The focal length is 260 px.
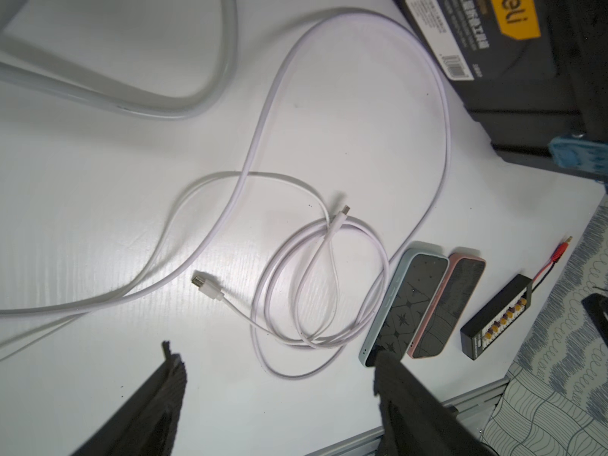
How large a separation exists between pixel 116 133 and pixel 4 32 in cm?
5.3

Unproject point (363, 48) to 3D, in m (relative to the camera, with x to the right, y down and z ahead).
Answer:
(0.041, -0.118, 0.181)

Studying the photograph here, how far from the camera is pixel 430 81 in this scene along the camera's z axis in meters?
0.217

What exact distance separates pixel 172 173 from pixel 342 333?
8.80 inches

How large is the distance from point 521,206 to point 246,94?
390 mm

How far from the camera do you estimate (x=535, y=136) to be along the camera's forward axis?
22.9 centimetres

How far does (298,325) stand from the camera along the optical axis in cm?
24.0

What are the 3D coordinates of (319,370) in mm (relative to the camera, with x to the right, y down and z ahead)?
(15, 144, 281)

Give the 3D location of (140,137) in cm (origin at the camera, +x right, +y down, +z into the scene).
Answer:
(-9.3, -4.8, 13.6)

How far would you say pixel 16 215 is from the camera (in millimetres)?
122

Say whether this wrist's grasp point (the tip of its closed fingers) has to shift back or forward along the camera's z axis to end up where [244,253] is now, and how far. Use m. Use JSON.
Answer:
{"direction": "forward", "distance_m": 0.097}

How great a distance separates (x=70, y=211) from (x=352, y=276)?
0.724 ft

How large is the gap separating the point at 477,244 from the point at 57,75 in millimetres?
421

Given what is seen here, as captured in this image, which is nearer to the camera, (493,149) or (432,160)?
(432,160)

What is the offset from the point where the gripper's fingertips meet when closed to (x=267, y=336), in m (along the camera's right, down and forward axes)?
(-0.026, 0.045, 0.137)

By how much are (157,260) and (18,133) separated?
0.300 feet

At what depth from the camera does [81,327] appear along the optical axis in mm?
156

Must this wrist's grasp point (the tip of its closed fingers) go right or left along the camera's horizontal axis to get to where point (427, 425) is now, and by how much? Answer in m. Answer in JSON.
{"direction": "right", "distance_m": 0.039}

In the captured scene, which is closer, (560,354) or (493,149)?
(493,149)

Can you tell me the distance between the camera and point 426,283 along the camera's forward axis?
12.05 inches

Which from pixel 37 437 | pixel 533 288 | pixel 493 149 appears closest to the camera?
pixel 37 437

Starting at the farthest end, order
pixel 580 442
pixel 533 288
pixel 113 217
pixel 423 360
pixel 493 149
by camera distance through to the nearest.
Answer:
pixel 580 442 → pixel 533 288 → pixel 423 360 → pixel 493 149 → pixel 113 217

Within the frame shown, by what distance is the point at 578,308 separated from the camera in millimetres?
546

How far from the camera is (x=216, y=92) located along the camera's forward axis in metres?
0.146

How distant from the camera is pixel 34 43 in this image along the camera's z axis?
10.5cm

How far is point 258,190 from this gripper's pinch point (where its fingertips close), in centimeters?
11.5
